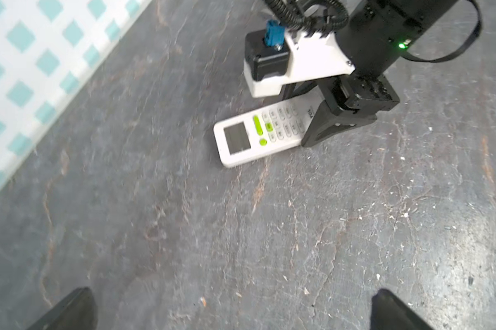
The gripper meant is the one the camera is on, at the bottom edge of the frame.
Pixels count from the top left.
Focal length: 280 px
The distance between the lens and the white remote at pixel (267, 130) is 34 centimetres.
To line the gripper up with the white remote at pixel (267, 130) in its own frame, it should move 5 centimetres right and 5 centimetres down.
